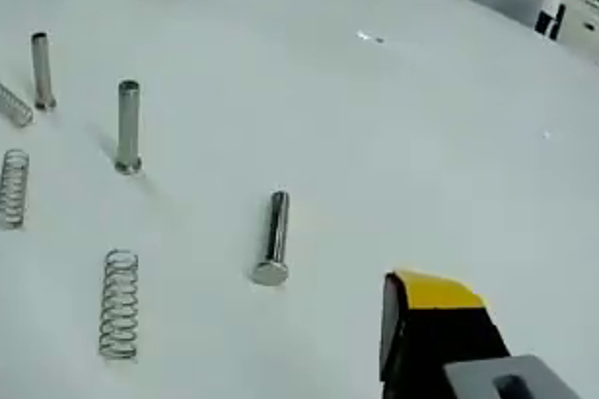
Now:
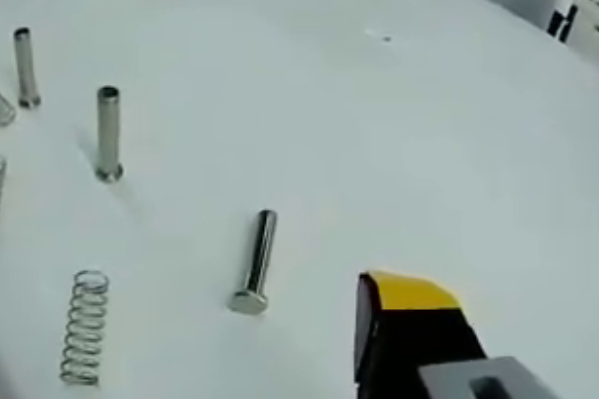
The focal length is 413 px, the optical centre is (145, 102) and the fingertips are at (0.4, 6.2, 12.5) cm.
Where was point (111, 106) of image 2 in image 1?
[132, 98]
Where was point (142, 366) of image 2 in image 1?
[175, 337]
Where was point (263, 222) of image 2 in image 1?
[277, 203]
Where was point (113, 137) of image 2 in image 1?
[133, 130]
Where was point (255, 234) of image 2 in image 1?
[270, 214]
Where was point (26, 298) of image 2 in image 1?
[54, 282]
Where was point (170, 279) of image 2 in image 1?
[194, 256]
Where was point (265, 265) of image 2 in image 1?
[282, 240]
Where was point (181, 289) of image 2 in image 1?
[206, 265]
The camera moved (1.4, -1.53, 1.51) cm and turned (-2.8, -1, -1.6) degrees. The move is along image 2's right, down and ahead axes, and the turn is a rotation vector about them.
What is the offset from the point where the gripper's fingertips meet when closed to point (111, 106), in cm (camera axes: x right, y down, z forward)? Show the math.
Same point in image 1: (132, 98)
Lens distortion: small
With the camera's turn undone = (132, 98) rotated by (2.8, 1, 1.6) degrees = (140, 78)
Disparity in x = 140 - 111 = 29 px
Pixels from centre = 140 - 145 = -5 px
Depth = (focal length * move right - pixels from centre * move ahead) / disparity = (413 * 1.4 - (-5) * 1.51) / 29 = (578.2 - (-7.55)) / 29 = 585.75 / 29 = 20.2 cm
Right of the camera = (x - centre x) * depth / focal length = (111 - 145) * 20.2 / 413 = -1.7 cm
Down from the camera = (y - centre y) * depth / focal length = (106 - 102) * 20.2 / 413 = 0.2 cm
Offset = (right, down, depth) - fingertips = (-1.7, 0.2, 20.2) - (0.4, 6.2, 12.5) = (-2.1, -6.0, 7.7) cm
Would the fingertips close on that exact spot? no
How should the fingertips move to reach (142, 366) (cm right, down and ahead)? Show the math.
Same point in image 1: (175, 337)
Lens distortion: too large to triangulate
Depth ≈ 14.6 cm
Right of the camera ≈ -0.1 cm
Down from the camera ≈ 10.9 cm
Offset = (right, down, depth) - fingertips = (-0.1, 10.9, 14.6) - (0.4, 6.2, 12.5) = (-0.5, 4.7, 2.1) cm
Would the fingertips close on that exact spot? no
